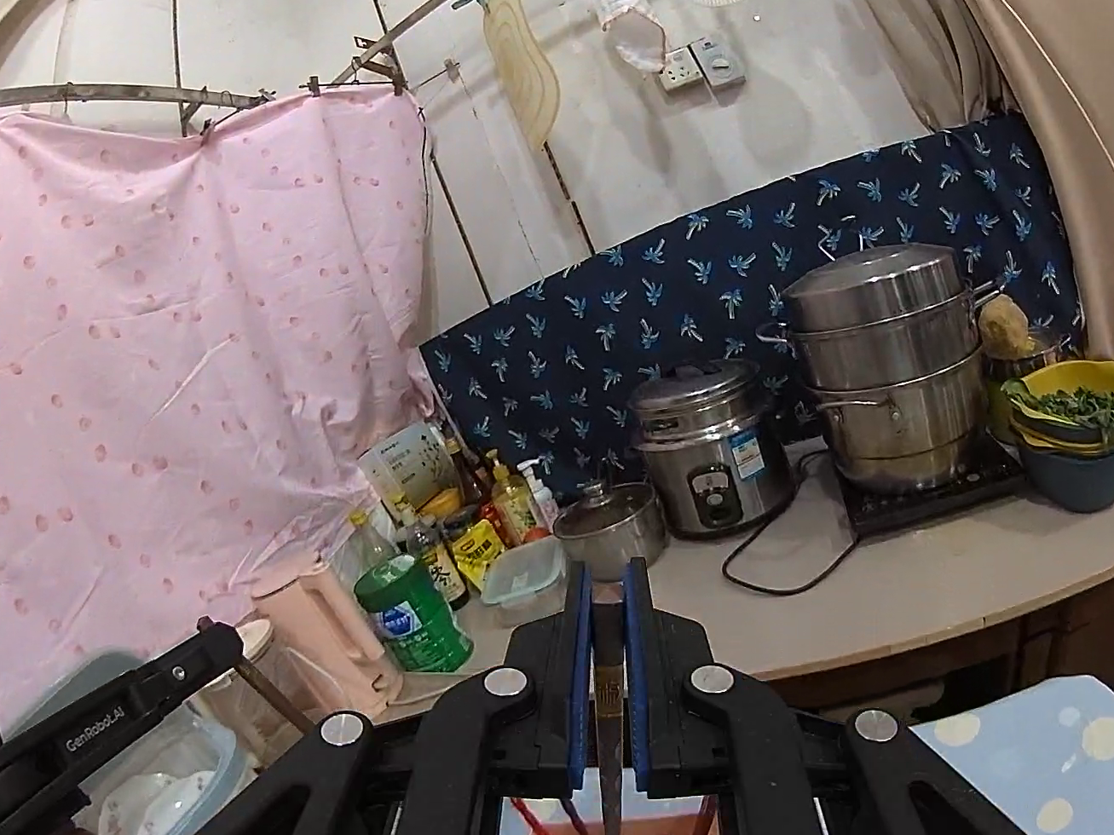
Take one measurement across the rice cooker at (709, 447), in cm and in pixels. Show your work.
Physical size ≈ 22.1 cm
Endpoints: (646, 465), (774, 430)
Size in the image = √((774 - 646)² + (465 - 430)²) = 133 px
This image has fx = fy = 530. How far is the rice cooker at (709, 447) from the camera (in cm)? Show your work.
Distance = focal length · physical size / size in the image = 530 · 22.1 / 133 = 88.1 cm
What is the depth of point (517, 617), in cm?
84.3
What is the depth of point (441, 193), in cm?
117.4
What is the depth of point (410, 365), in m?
1.186
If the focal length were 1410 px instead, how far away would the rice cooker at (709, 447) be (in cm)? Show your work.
Distance = focal length · physical size / size in the image = 1410 · 22.1 / 133 = 234.3 cm
